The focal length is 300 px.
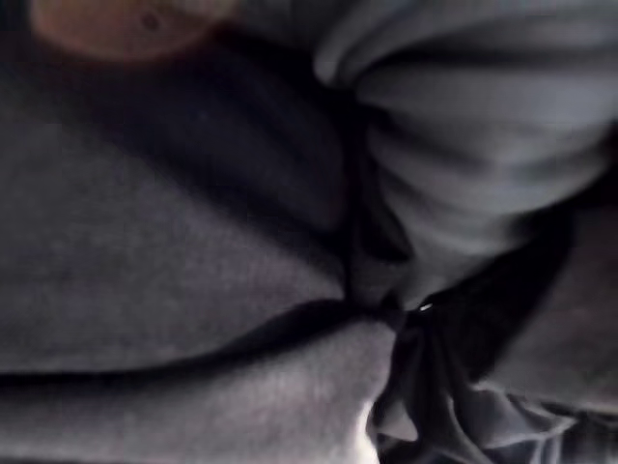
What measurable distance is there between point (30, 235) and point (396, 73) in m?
0.09

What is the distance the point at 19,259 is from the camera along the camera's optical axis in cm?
7.2

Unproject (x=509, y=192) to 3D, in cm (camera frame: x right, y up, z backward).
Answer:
(3.9, 1.2, -6.2)

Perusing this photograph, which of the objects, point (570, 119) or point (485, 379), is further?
point (485, 379)

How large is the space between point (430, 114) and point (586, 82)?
0.04 metres

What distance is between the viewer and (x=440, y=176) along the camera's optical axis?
0.214 feet

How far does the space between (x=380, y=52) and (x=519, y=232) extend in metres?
0.05

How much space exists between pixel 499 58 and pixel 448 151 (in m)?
0.02

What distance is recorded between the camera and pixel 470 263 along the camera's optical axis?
7.3cm

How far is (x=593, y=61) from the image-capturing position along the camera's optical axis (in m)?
0.07

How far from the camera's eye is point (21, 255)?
0.07m

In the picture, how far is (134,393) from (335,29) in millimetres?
101

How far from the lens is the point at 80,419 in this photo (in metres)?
0.07

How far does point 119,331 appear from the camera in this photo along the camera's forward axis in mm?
80

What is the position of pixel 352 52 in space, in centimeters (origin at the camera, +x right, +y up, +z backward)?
(0.8, 4.2, -6.5)

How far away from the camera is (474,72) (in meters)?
0.07

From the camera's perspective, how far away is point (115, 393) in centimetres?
7.9

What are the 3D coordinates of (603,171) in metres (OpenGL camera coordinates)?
(0.060, 0.016, -0.063)
